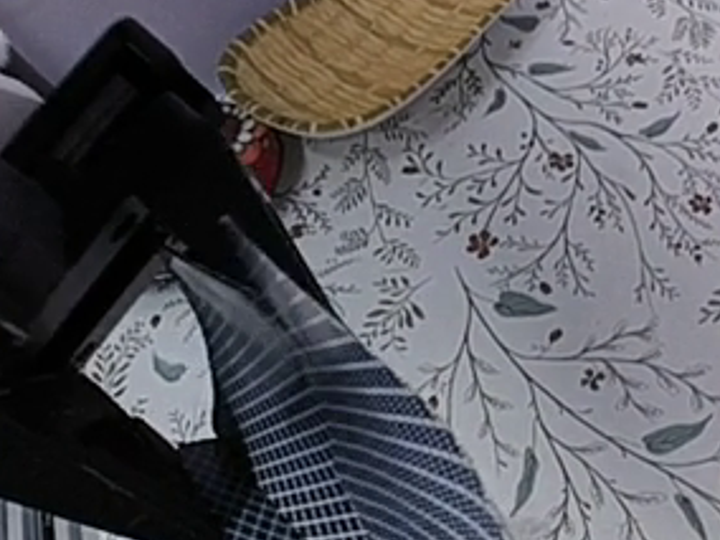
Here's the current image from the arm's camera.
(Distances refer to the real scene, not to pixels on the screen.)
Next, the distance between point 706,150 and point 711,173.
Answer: roughly 0.020 metres
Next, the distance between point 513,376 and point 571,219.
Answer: roughly 0.107 metres
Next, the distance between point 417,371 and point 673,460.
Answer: roughly 0.138 metres
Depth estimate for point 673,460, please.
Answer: roughly 0.371 metres
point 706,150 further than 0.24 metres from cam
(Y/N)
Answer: Y
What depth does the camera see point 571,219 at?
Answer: roughly 0.477 metres
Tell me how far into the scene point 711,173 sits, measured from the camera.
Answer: roughly 0.468 metres
